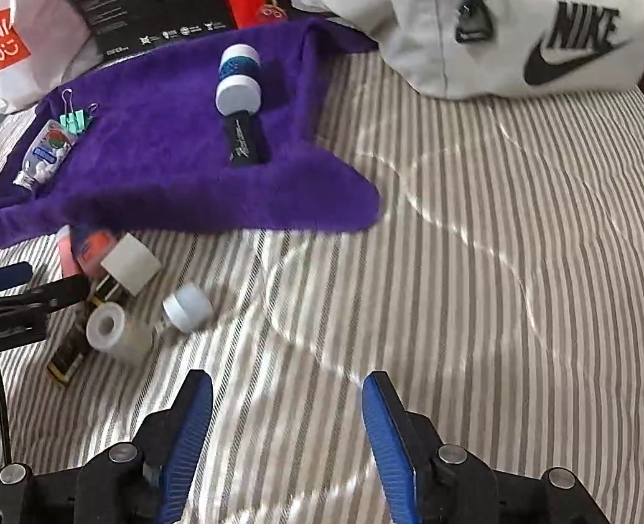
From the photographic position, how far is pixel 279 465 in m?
0.17

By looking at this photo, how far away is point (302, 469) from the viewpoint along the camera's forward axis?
0.17 m

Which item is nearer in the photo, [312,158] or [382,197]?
[312,158]

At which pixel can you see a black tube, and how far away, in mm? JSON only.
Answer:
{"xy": [246, 142], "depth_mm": 265}

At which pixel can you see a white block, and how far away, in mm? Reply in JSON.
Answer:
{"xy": [131, 263], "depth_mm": 217}

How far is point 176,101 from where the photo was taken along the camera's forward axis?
33.2 centimetres

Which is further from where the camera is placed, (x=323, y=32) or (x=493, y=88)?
(x=323, y=32)

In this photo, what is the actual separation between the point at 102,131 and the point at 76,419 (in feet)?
0.94

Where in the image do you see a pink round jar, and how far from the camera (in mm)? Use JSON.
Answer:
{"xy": [91, 245], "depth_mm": 237}

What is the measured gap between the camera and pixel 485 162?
24.9 centimetres

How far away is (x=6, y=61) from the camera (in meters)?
0.34

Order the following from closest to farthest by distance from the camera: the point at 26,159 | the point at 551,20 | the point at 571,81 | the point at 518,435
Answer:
the point at 518,435 → the point at 551,20 → the point at 571,81 → the point at 26,159

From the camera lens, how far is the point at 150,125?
32.0 centimetres

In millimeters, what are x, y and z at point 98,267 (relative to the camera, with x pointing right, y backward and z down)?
(-155, -234, 2)

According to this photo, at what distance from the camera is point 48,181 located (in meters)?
0.31

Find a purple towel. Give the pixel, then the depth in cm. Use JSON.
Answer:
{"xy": [180, 150], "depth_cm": 29.1}

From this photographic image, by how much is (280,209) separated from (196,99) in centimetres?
18.3

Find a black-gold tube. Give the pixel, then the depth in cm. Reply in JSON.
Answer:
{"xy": [69, 349], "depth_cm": 20.7}

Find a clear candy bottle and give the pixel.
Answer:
(45, 157)

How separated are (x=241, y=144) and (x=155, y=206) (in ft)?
0.25

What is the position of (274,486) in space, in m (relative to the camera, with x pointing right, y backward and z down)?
(-0.022, -0.164, 0.109)

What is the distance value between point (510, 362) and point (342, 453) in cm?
9.8

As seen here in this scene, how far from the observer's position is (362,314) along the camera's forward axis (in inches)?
8.08
